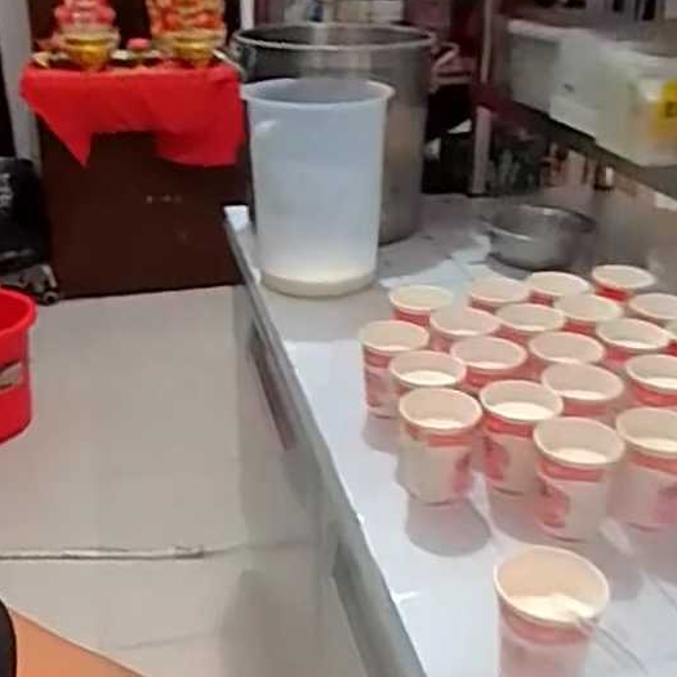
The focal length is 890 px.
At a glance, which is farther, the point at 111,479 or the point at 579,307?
the point at 111,479

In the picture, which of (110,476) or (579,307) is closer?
(579,307)

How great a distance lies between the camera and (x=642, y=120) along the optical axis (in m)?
1.03

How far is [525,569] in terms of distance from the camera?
0.58 metres

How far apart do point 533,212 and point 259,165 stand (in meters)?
0.47

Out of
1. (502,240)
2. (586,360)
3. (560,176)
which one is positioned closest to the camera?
(586,360)

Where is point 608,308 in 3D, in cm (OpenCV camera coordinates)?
(28.7, -3.2, 95.5)

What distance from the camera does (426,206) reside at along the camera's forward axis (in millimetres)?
1514

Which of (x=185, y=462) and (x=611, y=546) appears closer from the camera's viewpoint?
(x=611, y=546)

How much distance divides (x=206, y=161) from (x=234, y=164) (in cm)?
9.8

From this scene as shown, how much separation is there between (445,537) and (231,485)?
1362mm

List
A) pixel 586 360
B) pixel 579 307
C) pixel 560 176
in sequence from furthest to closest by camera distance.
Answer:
pixel 560 176
pixel 579 307
pixel 586 360

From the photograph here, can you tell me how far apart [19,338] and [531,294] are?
1675mm

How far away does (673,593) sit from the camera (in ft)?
2.24

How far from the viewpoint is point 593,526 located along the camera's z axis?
2.459ft

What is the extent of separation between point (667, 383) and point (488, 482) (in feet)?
0.62

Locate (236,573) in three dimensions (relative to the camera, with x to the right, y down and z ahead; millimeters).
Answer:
(-220, 506, 1933)

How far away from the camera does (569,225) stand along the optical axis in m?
1.37

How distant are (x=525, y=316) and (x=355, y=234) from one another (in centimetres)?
32.4

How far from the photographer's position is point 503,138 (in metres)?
1.69

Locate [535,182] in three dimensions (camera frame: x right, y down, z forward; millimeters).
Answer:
(390, -308, 1758)

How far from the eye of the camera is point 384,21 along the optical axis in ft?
5.24

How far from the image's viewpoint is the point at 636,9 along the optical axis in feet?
4.37
